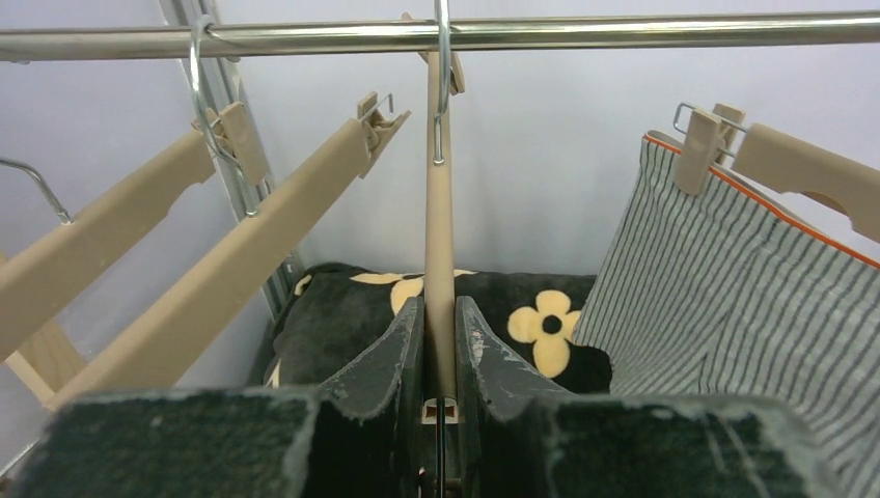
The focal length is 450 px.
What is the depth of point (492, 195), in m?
0.579
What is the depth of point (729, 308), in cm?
26.8
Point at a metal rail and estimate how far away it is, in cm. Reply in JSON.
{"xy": [623, 32], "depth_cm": 15.0}
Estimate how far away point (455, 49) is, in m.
0.157
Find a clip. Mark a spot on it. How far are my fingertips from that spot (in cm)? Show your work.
Where the fingertips would meet: at (441, 306), depth ≈ 14.9 cm
Clip: at (696, 145), depth ≈ 24.5 cm
Forward = object depth − fingertip depth = 24.5 − 14.9 = 9.6 cm
Right of the fingertips ≈ 13.9 cm
Down from the fingertips ≈ -7.6 cm
Total distance = √(forward² + right² + down²) = √(9.6² + 13.9² + (-7.6)²) = 18.5 cm
